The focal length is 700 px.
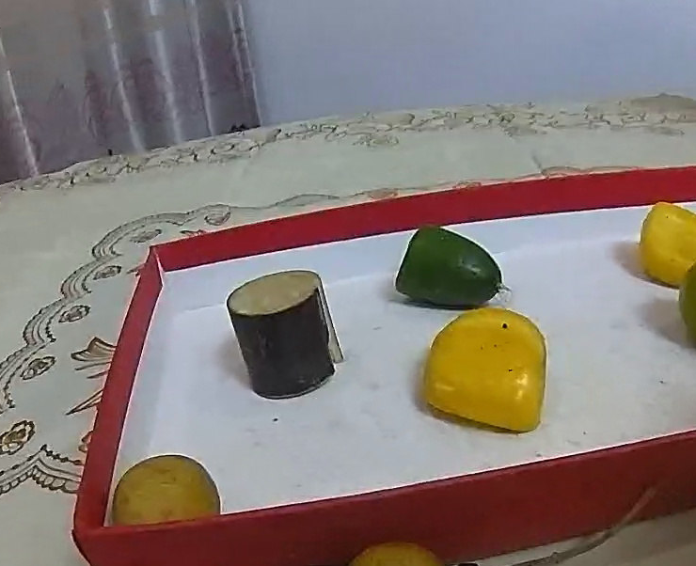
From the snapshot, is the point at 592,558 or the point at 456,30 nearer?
the point at 592,558

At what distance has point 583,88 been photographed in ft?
3.976

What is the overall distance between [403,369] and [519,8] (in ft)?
3.643

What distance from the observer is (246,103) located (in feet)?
4.566

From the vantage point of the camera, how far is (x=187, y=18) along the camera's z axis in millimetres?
1265

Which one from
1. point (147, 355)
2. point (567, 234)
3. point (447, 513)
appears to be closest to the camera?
point (447, 513)

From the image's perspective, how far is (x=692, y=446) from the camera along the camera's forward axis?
0.507 feet

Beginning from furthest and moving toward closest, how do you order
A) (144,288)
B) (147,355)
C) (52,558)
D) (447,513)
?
(144,288)
(147,355)
(52,558)
(447,513)

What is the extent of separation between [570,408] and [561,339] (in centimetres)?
4.3

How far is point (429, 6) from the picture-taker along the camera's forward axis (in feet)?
4.010

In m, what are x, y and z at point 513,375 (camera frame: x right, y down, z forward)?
(0.050, 0.027, 0.208)

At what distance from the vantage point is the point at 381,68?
1.299 meters

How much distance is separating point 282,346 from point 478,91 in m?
1.129

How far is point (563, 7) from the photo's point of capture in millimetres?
1160

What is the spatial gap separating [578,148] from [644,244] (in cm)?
21.8

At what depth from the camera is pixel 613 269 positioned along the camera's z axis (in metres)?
0.307

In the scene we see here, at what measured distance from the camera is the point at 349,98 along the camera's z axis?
134.3 cm

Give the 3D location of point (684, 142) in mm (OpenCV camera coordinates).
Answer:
(260, -121, 506)

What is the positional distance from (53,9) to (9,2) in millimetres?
87

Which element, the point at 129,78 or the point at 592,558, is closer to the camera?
the point at 592,558

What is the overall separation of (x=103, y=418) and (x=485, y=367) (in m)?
0.116

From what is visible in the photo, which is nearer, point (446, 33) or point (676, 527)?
point (676, 527)

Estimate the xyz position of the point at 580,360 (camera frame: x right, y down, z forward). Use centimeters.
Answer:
(8.4, 2.7, 24.5)
